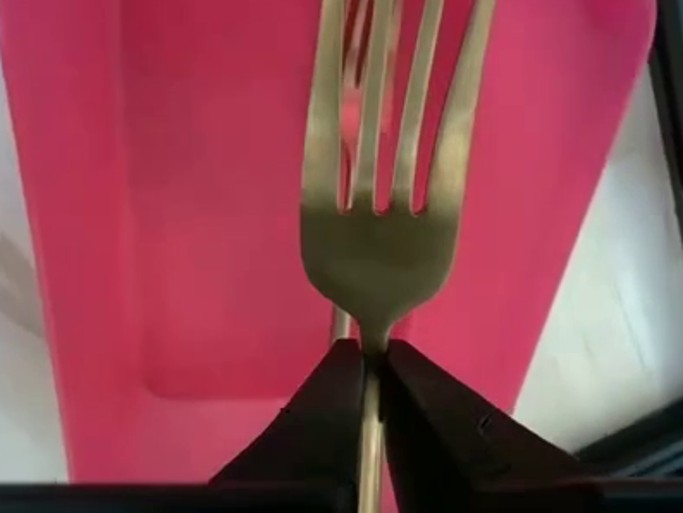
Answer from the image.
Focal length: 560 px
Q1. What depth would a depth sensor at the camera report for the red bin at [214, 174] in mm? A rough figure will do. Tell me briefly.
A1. 184 millimetres from the camera.

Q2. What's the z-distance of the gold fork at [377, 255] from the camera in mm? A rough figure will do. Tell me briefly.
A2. The camera is 95 millimetres from the gold fork at [377, 255].

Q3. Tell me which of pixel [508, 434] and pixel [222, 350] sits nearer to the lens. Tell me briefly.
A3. Going with pixel [508, 434].

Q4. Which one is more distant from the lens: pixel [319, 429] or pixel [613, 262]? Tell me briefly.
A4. It would be pixel [613, 262].

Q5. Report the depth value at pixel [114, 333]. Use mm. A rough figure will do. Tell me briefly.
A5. 193 millimetres, roughly.

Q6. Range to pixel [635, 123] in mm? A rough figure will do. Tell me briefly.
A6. Looks like 201 millimetres.

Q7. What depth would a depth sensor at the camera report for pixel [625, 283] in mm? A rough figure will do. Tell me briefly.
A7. 238 millimetres from the camera.

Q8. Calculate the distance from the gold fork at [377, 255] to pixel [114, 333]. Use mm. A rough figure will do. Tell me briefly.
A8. About 133 millimetres apart.

